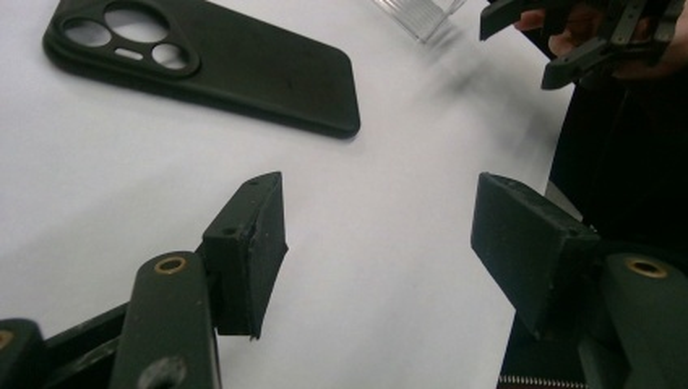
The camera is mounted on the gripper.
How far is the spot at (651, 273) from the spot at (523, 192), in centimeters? I get 3.4 centimeters.
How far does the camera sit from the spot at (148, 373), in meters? Roughly 0.042 meters from the viewpoint.
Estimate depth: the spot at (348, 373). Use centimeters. Roughly 15.9 centimeters.
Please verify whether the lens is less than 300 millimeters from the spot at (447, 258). yes
